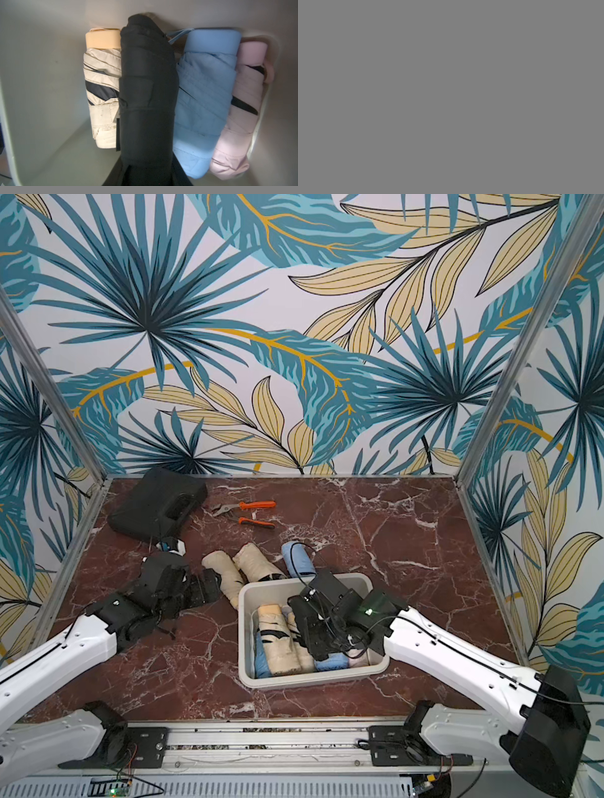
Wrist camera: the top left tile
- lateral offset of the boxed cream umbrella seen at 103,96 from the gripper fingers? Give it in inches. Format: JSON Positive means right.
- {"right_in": -2.3}
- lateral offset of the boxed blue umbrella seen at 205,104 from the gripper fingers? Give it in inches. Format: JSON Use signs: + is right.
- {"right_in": 2.4}
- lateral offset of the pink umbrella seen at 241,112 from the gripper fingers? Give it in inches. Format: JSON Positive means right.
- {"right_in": 4.1}
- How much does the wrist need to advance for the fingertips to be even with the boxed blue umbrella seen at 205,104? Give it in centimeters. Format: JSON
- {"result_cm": 3.0}
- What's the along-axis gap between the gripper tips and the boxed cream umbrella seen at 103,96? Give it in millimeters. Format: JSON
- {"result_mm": 61}
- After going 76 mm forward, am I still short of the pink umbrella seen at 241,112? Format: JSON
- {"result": false}
